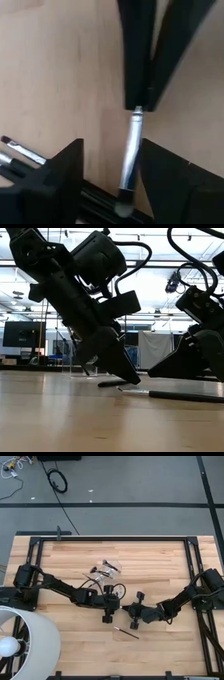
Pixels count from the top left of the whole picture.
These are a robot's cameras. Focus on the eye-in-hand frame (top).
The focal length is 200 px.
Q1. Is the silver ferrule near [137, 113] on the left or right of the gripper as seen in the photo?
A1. Going by the photo, right.

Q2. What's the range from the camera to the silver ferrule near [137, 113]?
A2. 3.9 in or so.

